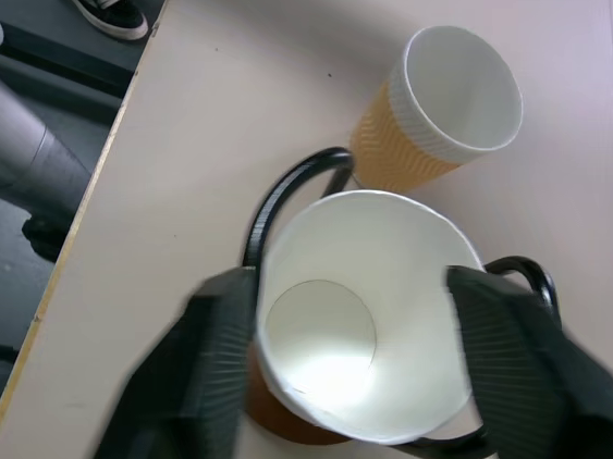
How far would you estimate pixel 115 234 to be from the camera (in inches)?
8.56

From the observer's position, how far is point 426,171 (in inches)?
9.10

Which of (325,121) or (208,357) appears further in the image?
(325,121)

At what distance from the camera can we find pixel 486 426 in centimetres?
8.3

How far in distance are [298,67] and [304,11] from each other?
4.7 cm

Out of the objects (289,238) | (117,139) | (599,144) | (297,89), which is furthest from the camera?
(599,144)

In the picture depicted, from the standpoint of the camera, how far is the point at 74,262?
0.679ft

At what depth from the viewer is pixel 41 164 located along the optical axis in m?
0.414

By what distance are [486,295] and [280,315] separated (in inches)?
6.05

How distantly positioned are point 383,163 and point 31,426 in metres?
0.211

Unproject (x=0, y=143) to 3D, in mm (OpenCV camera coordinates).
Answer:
(-270, -76, 375)

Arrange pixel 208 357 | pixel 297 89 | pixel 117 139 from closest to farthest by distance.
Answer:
pixel 208 357, pixel 117 139, pixel 297 89

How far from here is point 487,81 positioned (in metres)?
0.233

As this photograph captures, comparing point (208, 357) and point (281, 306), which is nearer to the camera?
point (208, 357)

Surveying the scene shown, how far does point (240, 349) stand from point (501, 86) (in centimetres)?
20.9

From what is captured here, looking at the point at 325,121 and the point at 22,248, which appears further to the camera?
the point at 22,248

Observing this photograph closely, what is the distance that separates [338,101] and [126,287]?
17.7 cm

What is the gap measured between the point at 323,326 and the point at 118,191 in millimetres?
130

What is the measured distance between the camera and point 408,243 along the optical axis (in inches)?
6.74

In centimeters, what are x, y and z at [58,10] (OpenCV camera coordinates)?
(-62.0, -54.8, 106.4)

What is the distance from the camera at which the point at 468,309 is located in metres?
0.091

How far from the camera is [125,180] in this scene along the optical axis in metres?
0.226

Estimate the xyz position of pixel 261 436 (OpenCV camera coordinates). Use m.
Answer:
(-0.022, 0.104, 0.212)
